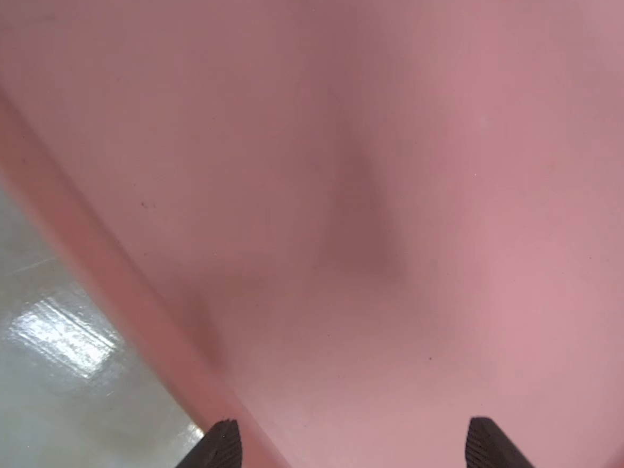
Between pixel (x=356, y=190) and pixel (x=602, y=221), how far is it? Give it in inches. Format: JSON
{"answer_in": 4.9}
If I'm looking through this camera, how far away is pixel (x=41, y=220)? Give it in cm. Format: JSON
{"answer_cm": 10.5}
